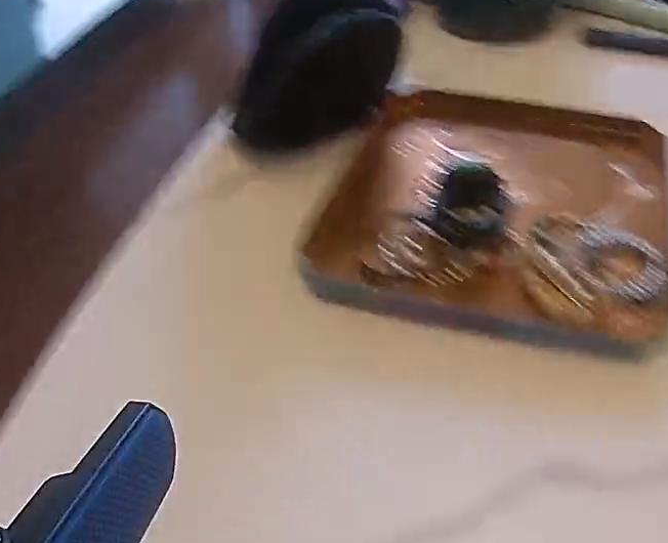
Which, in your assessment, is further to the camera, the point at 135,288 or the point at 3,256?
the point at 3,256

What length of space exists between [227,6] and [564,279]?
1744mm

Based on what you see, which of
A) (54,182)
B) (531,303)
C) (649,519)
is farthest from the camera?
(54,182)

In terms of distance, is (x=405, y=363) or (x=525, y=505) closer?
(x=525, y=505)

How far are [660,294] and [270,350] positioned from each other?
0.854ft

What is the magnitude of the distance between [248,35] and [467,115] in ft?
4.268

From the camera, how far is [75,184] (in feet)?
4.108

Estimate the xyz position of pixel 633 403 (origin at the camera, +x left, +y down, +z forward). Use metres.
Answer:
(-0.173, 0.080, 0.336)

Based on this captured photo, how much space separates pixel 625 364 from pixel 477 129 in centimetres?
26.4

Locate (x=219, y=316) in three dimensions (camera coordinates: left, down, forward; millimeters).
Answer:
(76, 30, 416)

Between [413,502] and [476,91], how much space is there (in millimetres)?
415

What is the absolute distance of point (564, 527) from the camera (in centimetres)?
29.1

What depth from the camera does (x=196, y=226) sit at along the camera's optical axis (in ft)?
1.578

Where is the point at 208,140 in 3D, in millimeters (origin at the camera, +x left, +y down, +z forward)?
(116, -117, 561)

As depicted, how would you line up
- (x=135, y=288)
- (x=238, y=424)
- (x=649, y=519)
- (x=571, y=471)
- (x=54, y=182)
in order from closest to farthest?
1. (x=649, y=519)
2. (x=571, y=471)
3. (x=238, y=424)
4. (x=135, y=288)
5. (x=54, y=182)

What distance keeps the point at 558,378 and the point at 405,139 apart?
0.263 meters

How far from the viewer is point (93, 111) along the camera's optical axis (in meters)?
1.456

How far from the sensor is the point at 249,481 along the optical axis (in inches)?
13.01

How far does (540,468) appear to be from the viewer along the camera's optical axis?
31.6cm

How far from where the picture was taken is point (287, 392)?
0.369 m

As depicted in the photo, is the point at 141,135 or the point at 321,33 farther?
the point at 141,135

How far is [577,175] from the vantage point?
18.97 inches

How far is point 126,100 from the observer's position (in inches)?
58.34
